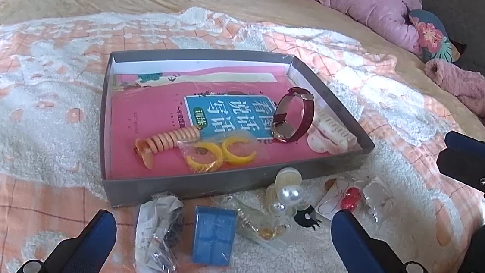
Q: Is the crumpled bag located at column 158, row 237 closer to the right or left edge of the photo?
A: left
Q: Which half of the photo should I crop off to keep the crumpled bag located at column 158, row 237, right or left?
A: right
